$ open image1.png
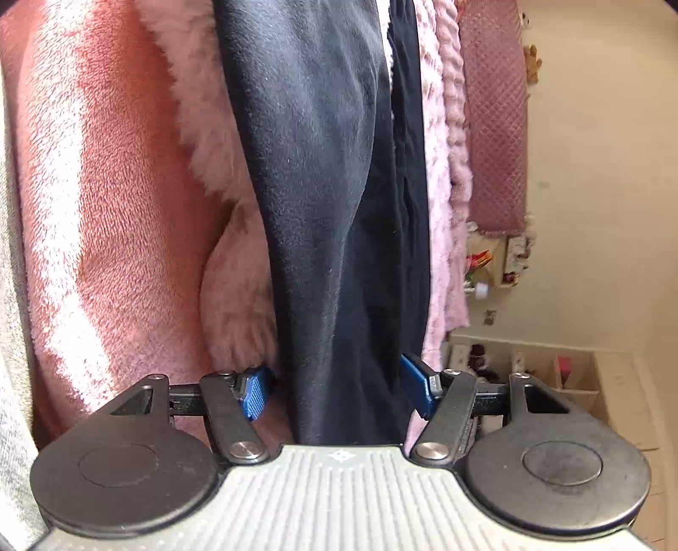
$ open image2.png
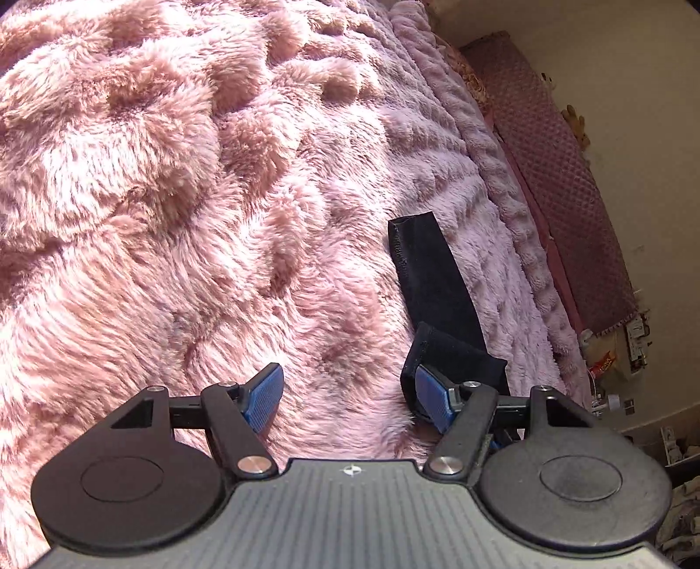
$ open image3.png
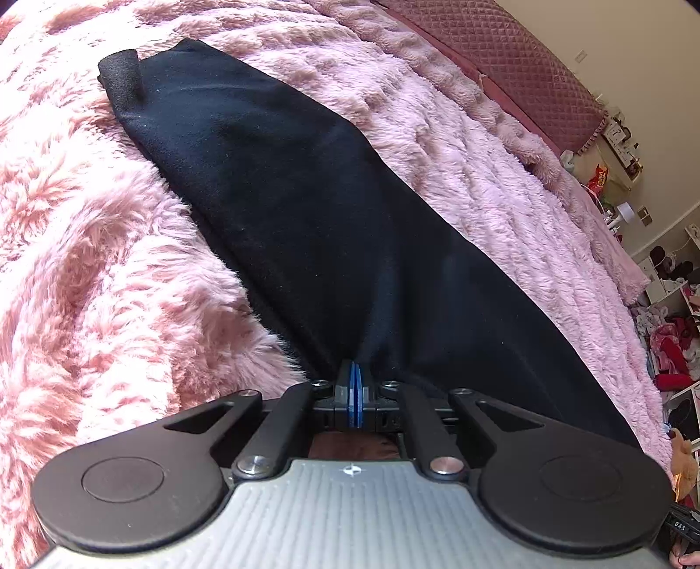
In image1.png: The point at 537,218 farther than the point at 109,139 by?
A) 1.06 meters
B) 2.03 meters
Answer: B
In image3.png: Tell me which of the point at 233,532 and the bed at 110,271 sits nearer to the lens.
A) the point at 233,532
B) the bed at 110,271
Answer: A
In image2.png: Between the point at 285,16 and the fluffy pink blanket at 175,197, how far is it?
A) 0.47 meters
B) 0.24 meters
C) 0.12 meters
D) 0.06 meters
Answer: B
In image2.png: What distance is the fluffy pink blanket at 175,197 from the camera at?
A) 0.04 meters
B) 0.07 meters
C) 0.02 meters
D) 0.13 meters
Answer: D
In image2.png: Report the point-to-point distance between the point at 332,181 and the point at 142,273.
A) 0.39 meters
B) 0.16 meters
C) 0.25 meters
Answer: B
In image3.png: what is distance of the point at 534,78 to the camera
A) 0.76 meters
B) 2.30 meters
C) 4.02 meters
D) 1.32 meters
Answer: D
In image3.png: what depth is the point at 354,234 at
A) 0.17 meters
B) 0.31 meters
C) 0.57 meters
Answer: A
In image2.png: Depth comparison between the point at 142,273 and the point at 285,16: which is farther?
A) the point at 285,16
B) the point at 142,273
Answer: A
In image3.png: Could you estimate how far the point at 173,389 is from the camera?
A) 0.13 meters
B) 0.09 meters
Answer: B
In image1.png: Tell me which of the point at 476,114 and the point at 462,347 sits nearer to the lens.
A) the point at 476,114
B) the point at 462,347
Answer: A
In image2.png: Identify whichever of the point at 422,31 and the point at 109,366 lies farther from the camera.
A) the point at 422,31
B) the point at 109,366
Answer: A
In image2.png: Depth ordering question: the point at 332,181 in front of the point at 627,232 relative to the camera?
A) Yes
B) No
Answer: A
